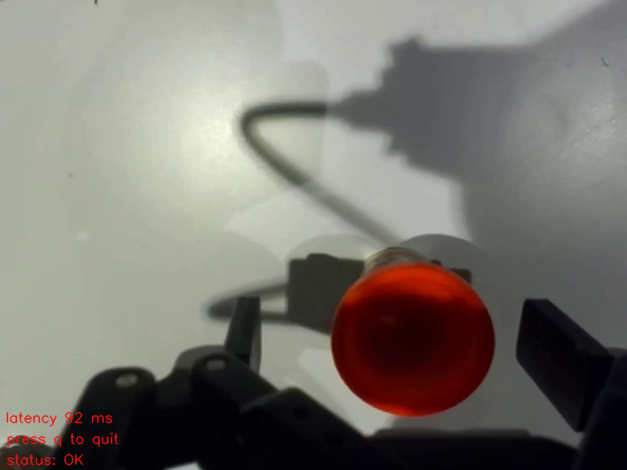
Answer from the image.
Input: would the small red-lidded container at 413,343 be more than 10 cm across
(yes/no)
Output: no
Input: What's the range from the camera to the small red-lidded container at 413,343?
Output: 16.5 cm
